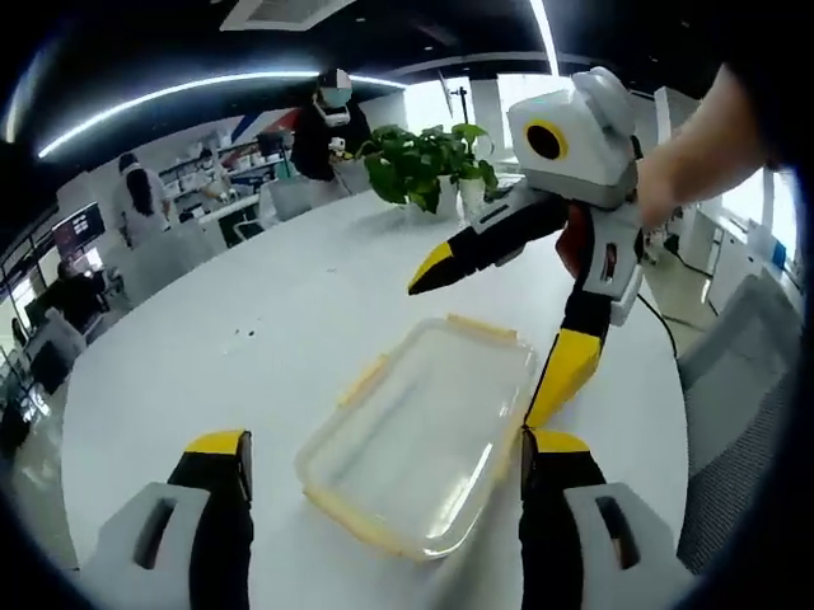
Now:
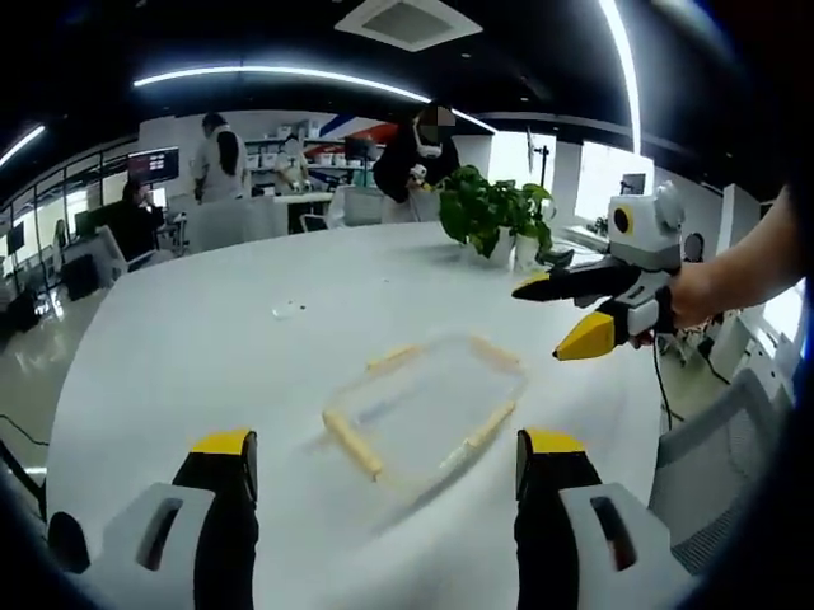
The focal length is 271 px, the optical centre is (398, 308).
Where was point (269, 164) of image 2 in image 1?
[190, 186]
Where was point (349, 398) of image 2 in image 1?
[336, 430]
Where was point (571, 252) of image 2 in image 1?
[513, 185]
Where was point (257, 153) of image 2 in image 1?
[175, 178]
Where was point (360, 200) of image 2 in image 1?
[287, 191]
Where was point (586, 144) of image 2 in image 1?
[501, 76]
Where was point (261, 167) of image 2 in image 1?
[183, 191]
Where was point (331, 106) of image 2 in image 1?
[235, 108]
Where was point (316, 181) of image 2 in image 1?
[240, 187]
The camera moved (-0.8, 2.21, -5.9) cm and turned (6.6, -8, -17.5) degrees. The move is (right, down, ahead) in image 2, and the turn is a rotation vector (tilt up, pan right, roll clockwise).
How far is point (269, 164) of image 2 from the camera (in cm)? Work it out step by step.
Match in image 1: (190, 186)
Lens distortion: too large to triangulate
Depth by eye ~ 422.2 cm
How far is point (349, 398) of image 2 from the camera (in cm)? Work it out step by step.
Match in image 1: (336, 430)
Lens distortion: too large to triangulate
Depth by eye ~ 28.3 cm
